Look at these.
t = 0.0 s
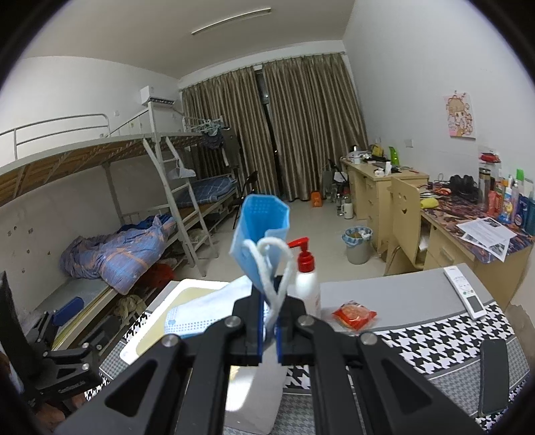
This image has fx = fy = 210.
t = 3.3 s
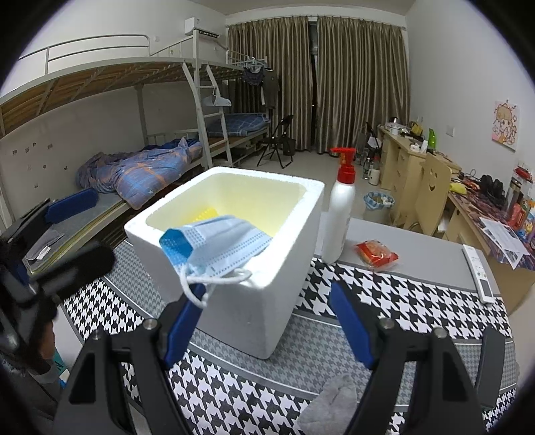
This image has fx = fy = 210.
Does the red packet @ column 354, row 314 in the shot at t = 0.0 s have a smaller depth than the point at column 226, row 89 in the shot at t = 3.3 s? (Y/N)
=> Y.
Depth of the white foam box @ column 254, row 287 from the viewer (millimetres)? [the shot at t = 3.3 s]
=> 127 mm.
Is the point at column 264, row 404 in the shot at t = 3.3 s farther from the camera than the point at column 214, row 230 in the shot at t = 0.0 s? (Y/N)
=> N.
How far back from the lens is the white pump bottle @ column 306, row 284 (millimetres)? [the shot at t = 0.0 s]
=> 303 mm.
